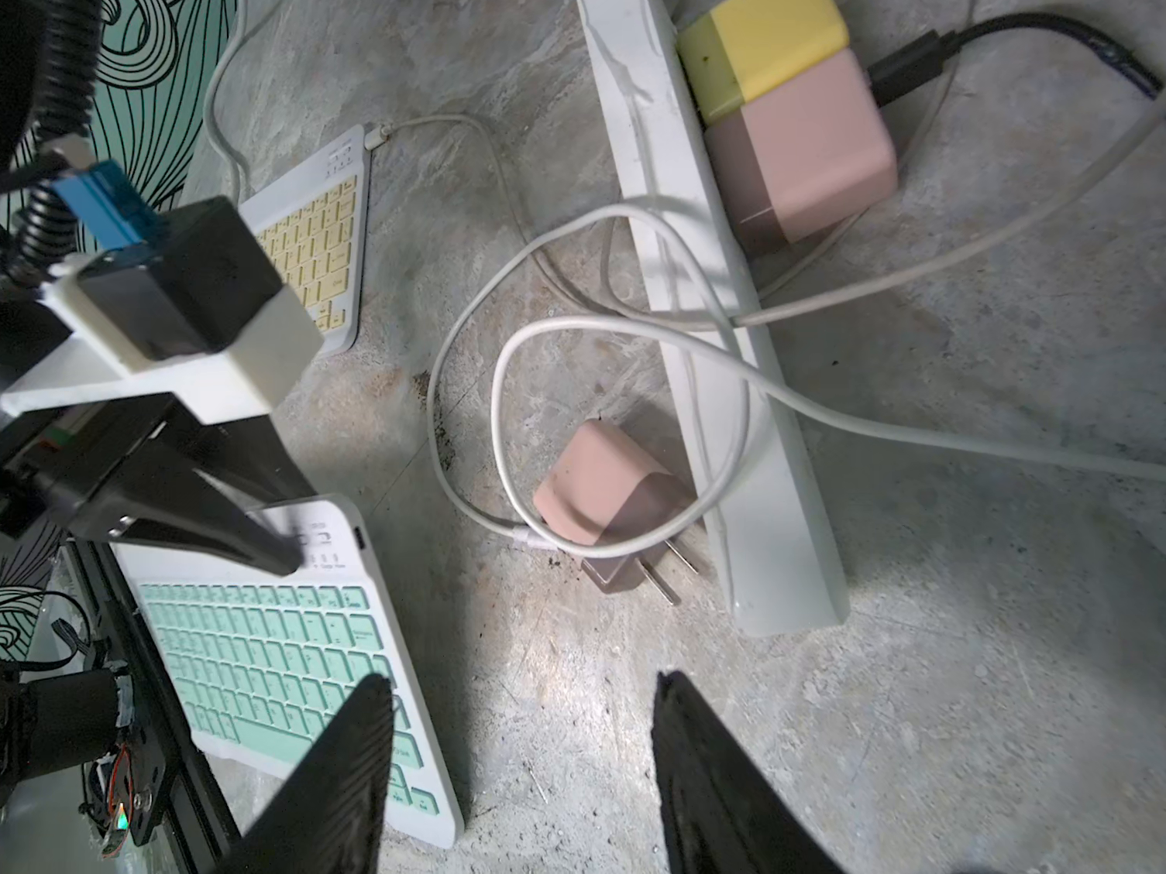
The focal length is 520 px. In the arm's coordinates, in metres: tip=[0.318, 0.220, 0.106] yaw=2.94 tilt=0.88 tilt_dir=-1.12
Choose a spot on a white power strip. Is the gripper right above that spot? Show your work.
White power strip: at (774, 550)
Where the gripper would land: (699, 618)
Error right in the picture ≈ 0.033 m
Error up in the picture ≈ 0.024 m
Picture right, in the arm's axes = (cos(yaw), sin(yaw)) = (cos(2.94), sin(2.94)) = (-0.980, 0.200)
Picture up, in the arm's axes = (-sin(yaw), cos(yaw)) = (-0.200, -0.980)
Move = error right · picture right + error up · picture up = 0.033 · (-0.980, 0.200) + 0.024 · (-0.200, -0.980) = (-0.037, -0.017) m
New position = tip + move = (0.318, 0.220) + (-0.037, -0.017) = (0.281, 0.203) m
Distance to move = √((-0.037)² + (-0.017)²) = 0.041 m
Lined up (within 0.02 m)? 0.041 ≥ 0.02, so no
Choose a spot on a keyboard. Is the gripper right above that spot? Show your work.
Keyboard: at (268, 646)
Where the gripper would land: (699, 618)
Error right in the picture ≈ -0.210 m
Error up in the picture ≈ -0.032 m
Picture right, in the arm's axes = (cos(yaw), sin(yaw)) = (cos(2.94), sin(2.94)) = (-0.980, 0.200)
Picture up, in the arm's axes = (-sin(yaw), cos(yaw)) = (-0.200, -0.980)
Move = error right · picture right + error up · picture up = -0.210 · (-0.980, 0.200) + (-0.032) · (-0.200, -0.980) = (0.212, -0.011) m
New position = tip + move = (0.318, 0.220) + (0.212, -0.011) = (0.530, 0.209) m
Distance to move = √(0.212² + (-0.011)²) = 0.212 m
Lined up (within 0.02 m)? 0.212 ≥ 0.02, so no
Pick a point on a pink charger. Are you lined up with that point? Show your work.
Pink charger: at (800, 149)
Where the gripper would land: (699, 618)
Error right in the picture ≈ 0.045 m
Error up in the picture ≈ 0.133 m
Picture right, in the arm's axes = (cos(yaw), sin(yaw)) = (cos(2.94), sin(2.94)) = (-0.980, 0.200)
Picture up, in the arm's axes = (-sin(yaw), cos(yaw)) = (-0.200, -0.980)
Move = error right · picture right + error up · picture up = 0.045 · (-0.980, 0.200) + 0.133 · (-0.200, -0.980) = (-0.071, -0.121) m
New position = tip + move = (0.318, 0.220) + (-0.071, -0.121) = (0.247, 0.099) m
Distance to move = √((-0.071)² + (-0.121)²) = 0.140 m
Lined up (within 0.02 m)? 0.140 ≥ 0.02, so no
